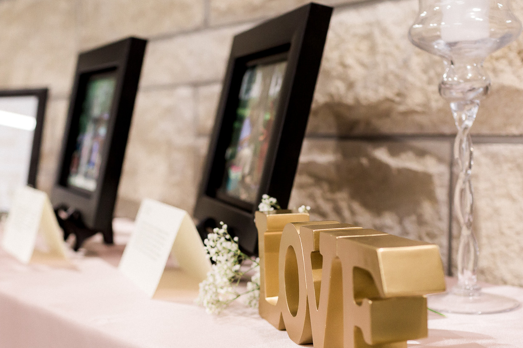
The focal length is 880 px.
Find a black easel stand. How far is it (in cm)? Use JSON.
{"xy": [78, 227], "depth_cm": 127.9}
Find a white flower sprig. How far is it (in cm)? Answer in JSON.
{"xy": [233, 267], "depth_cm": 93.6}
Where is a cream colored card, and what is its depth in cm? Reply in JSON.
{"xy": [158, 248], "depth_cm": 101.0}
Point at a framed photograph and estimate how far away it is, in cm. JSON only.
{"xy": [260, 119], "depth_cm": 110.8}
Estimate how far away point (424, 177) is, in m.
1.139
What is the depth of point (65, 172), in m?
1.487
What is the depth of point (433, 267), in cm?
69.3
